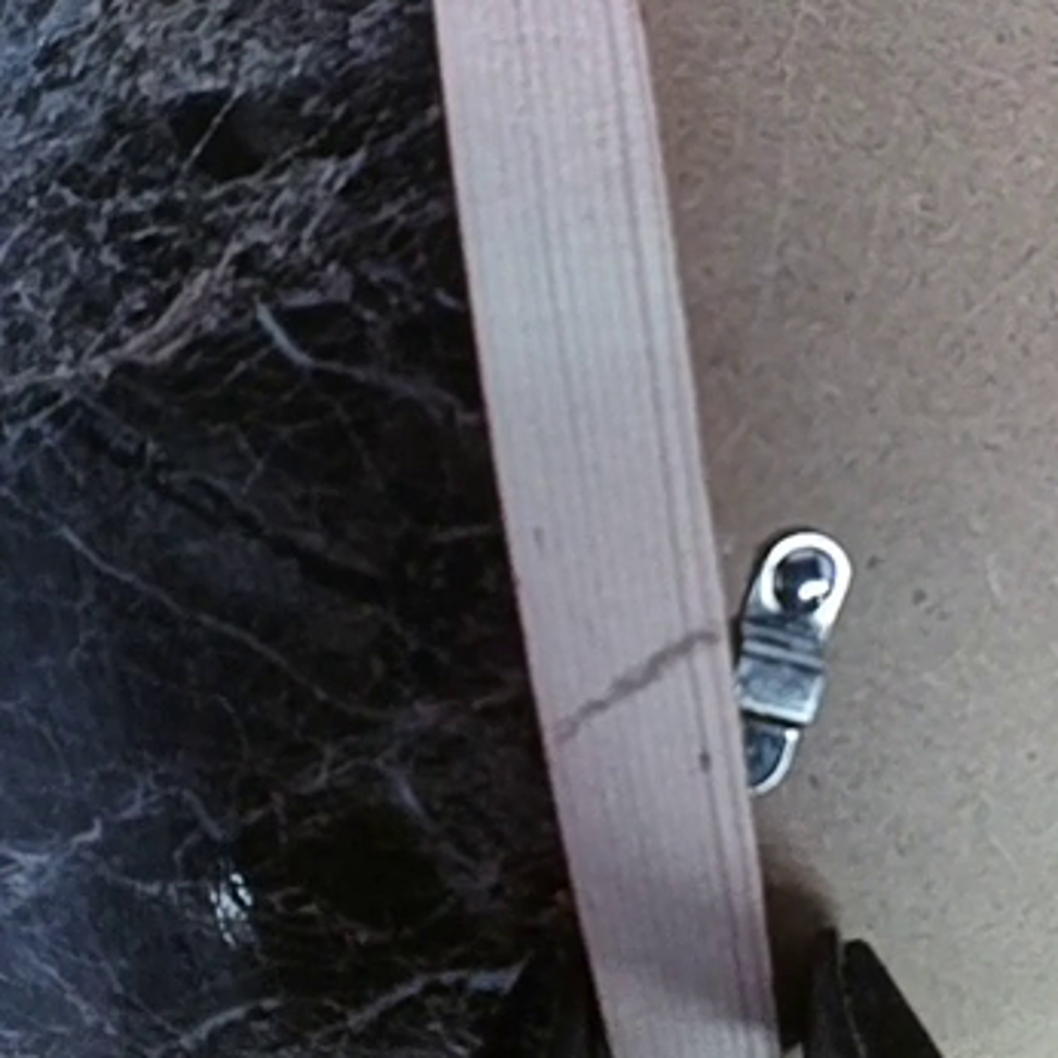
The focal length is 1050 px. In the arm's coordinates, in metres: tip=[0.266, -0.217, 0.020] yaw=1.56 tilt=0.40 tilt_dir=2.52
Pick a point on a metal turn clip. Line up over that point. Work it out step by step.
Metal turn clip: pixel (802, 582)
Where the gripper would land: (701, 990)
Offset right in the image ≈ 0.012 m
Offset up in the image ≈ 0.039 m
Image right, in the arm's axes = (cos(yaw), sin(yaw)) = (cos(1.56), sin(1.56)) = (0.011, 1.000)
Image up, in the arm's axes = (-sin(yaw), cos(yaw)) = (-1.000, 0.011)
Move = offset right × image right + offset up × image up = 0.012 × (0.011, 1.000) + 0.039 × (-1.000, 0.011) = (-0.039, 0.012) m
New position = tip + move = (0.266, -0.217) + (-0.039, 0.012) = (0.227, -0.205) m
Length of the move = √((-0.039)² + 0.012²) = 0.041 m
Lined up to begin with (within 0.02 m)? 0.041 ≥ 0.02, so no
